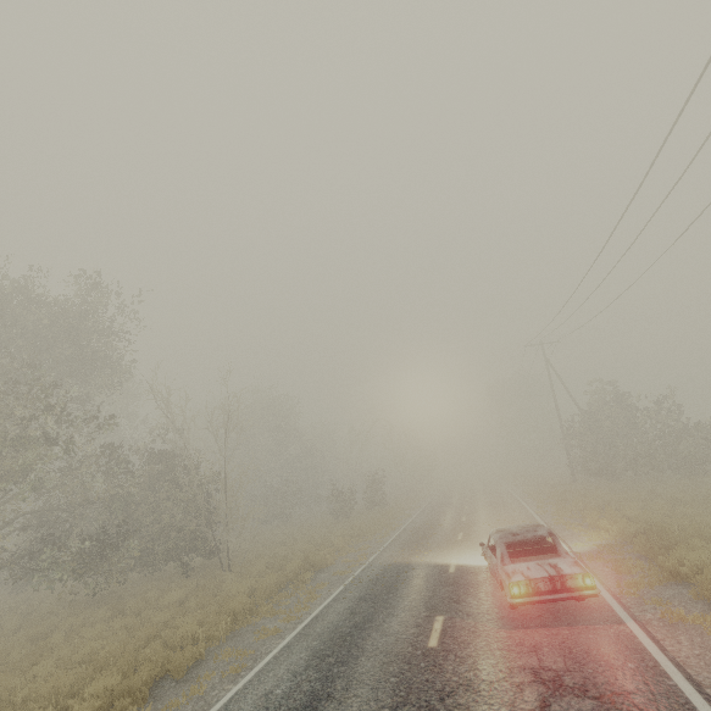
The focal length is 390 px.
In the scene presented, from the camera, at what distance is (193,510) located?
1955 cm

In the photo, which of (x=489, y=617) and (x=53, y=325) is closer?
(x=489, y=617)

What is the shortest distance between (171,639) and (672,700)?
10.8m

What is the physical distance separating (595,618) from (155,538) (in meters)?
19.3

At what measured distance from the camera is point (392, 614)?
31.1ft

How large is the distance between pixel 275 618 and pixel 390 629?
4530 millimetres

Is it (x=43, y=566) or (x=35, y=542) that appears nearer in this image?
(x=43, y=566)

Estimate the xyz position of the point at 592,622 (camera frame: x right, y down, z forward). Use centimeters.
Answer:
(457, 518, 755)

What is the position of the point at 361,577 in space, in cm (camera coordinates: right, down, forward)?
(22, 775, 1359)

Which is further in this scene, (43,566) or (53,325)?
(53,325)

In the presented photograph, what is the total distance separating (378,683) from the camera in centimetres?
649

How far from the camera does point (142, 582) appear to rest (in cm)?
1890

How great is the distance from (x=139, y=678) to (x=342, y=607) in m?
4.91

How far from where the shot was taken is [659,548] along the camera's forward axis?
11645mm

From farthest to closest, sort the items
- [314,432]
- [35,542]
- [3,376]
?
1. [314,432]
2. [35,542]
3. [3,376]

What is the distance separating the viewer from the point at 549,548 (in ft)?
31.7

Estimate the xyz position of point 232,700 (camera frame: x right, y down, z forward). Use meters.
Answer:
(-2.18, 6.12, 6.94)

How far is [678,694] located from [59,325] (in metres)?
21.2

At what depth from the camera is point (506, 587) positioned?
8.13 metres

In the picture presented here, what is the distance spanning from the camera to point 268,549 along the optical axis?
2280 centimetres

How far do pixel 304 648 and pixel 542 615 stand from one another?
5104 millimetres

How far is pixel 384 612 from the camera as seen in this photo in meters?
9.65

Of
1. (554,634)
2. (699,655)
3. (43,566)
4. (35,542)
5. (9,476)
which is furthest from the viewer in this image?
(35,542)
